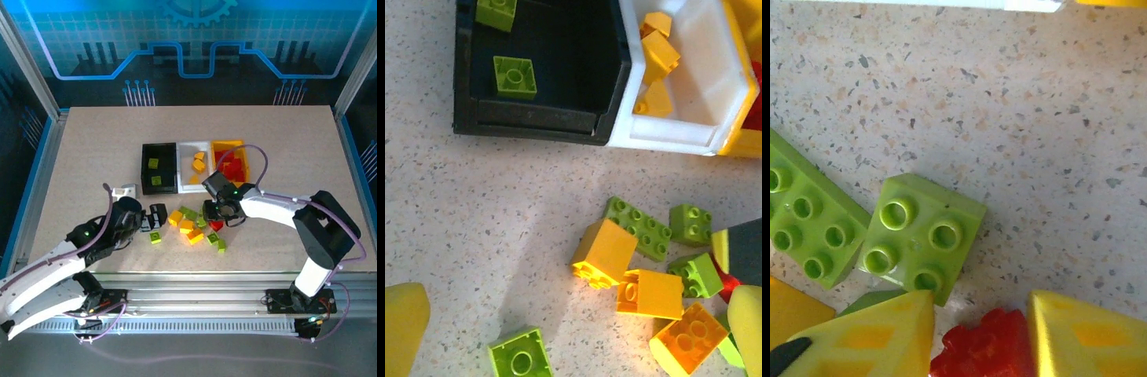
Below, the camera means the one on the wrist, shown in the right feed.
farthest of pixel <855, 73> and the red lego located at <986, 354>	Pixel <855, 73>
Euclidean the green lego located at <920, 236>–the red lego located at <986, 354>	3.9 cm
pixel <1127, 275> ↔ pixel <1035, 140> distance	5.4 cm
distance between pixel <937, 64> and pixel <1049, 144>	4.8 cm
